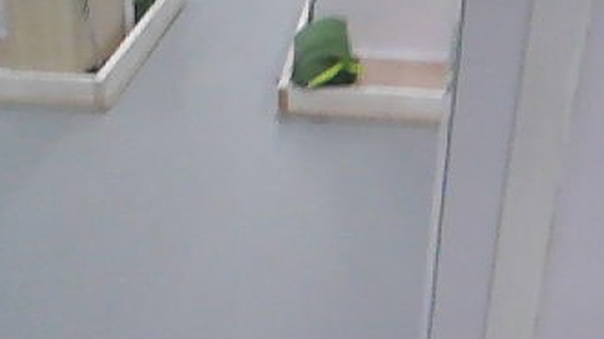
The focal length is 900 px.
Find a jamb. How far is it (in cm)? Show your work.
Position in the image: (517, 139)
Opposite edges: (514, 133), (564, 141)
Size in pixels = √((564 − 514)² + (141 − 133)²) = 51 px
True size ≈ 2.8 cm
Depth = focal length × true size ÷ size in pixels = 900 × 2.8 ÷ 51 = 49.4 cm
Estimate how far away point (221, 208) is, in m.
2.276
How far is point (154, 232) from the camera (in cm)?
215.3
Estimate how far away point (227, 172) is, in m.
2.448
